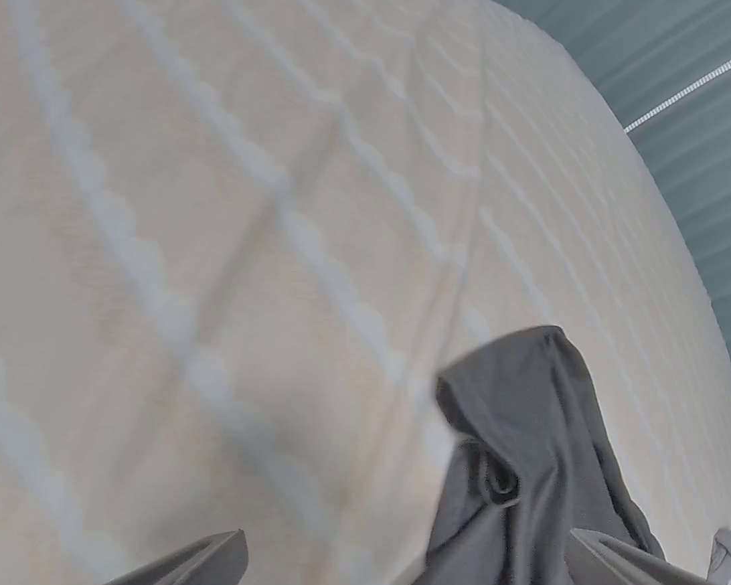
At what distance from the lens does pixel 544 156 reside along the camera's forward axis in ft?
1.220

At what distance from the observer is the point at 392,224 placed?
0.672ft

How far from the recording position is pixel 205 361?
132 mm

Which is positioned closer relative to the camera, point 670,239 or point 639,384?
point 639,384

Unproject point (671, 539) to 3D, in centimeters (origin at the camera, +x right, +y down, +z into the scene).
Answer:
(36.3, 27.4, 24.4)

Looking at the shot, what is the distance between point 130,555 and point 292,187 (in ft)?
0.590

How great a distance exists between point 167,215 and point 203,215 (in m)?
0.016

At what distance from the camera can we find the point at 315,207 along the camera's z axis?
0.609 feet

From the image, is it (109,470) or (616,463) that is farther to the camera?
(616,463)

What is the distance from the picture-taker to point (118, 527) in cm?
9.2

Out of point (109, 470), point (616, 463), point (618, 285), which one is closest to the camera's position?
point (109, 470)

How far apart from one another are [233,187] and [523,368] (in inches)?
7.51

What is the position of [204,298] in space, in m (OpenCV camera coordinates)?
(-0.068, 0.001, 0.142)

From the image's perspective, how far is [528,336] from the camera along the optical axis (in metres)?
0.210

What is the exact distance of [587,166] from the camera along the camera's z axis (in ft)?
1.502

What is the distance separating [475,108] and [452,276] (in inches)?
8.48

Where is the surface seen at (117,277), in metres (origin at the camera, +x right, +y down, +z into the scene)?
(-0.102, -0.010, 0.130)

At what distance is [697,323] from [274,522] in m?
0.933

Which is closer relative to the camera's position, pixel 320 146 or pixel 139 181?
pixel 139 181

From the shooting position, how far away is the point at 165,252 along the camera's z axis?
0.142 meters

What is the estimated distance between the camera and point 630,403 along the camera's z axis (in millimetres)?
276

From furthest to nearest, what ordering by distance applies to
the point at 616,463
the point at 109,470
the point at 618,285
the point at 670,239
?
the point at 670,239
the point at 618,285
the point at 616,463
the point at 109,470

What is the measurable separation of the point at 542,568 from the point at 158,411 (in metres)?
0.217
